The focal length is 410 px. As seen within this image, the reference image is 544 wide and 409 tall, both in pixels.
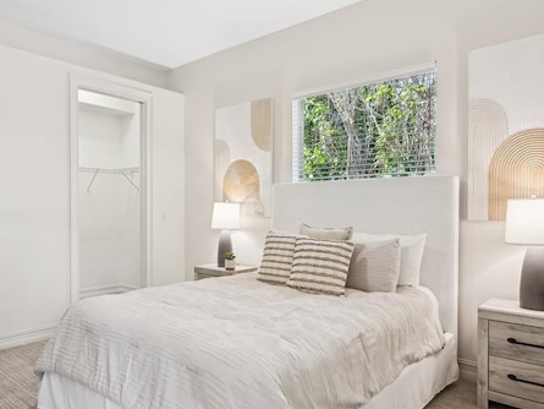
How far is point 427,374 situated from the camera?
2449 millimetres

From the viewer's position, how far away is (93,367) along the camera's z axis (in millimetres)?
1871

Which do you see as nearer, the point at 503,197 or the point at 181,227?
the point at 503,197

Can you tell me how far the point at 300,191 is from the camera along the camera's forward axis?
3.65 meters

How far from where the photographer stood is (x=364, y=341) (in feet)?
6.24

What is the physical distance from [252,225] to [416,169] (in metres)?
1.68

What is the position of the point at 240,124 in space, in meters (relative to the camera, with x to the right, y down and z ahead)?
(-0.35, -0.84, 4.32)

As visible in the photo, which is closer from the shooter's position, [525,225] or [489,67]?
[525,225]

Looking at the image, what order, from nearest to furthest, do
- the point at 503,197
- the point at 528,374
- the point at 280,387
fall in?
1. the point at 280,387
2. the point at 528,374
3. the point at 503,197

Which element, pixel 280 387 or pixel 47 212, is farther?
pixel 47 212

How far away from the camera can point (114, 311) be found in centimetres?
200

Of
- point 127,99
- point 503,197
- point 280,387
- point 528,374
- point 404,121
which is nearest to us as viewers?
point 280,387

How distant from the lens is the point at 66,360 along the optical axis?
6.56ft

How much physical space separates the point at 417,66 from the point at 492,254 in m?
1.46

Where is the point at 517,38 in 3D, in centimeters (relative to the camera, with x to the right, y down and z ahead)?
(158, -107, 284)

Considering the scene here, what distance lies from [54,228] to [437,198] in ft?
10.7

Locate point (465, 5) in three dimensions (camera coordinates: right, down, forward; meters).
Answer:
(1.35, -1.40, 3.06)

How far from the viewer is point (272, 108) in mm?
4058

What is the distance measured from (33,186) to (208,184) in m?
1.82

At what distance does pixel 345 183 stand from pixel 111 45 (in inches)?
114

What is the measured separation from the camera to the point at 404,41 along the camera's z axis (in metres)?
3.34

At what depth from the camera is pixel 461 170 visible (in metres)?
3.05

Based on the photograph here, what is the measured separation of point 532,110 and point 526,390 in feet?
5.43
